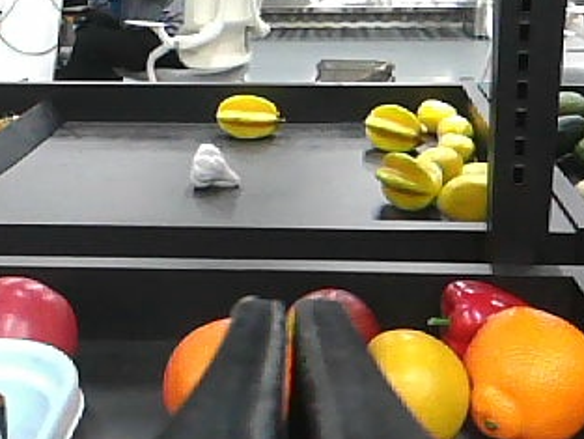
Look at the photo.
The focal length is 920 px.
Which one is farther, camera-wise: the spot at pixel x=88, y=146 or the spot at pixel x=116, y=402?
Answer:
That's the spot at pixel x=88, y=146.
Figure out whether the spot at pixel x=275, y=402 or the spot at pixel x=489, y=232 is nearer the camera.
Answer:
It's the spot at pixel x=275, y=402.
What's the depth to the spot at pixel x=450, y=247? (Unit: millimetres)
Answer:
I'd estimate 932 mm.
